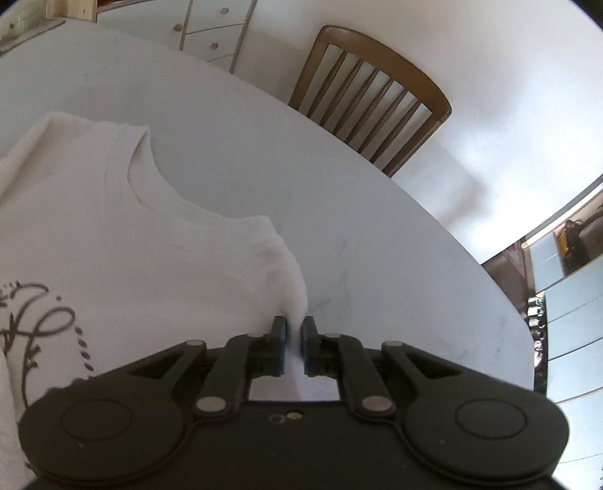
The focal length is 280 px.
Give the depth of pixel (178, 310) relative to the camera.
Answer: around 12.9 cm
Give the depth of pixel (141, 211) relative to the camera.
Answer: around 14.9 cm
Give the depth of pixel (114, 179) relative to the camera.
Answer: around 14.9 cm
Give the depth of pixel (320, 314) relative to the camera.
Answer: around 16.5 cm
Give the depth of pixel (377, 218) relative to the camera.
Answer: around 22.2 cm
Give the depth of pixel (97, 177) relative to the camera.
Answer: around 14.4 cm
